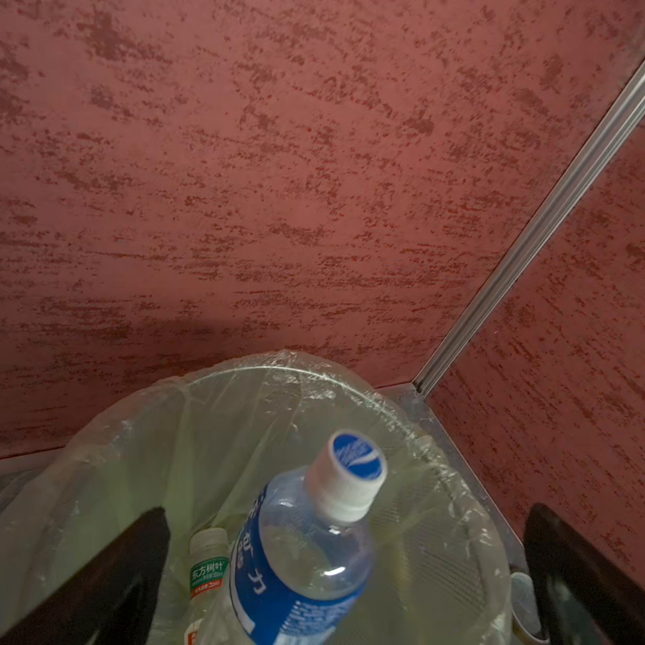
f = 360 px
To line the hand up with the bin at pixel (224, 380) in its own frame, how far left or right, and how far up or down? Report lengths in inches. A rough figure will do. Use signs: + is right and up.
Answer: (-4, -3)
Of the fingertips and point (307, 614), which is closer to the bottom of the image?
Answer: point (307, 614)
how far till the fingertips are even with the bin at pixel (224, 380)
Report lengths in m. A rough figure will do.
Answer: 0.17
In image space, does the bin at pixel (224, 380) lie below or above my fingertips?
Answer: above
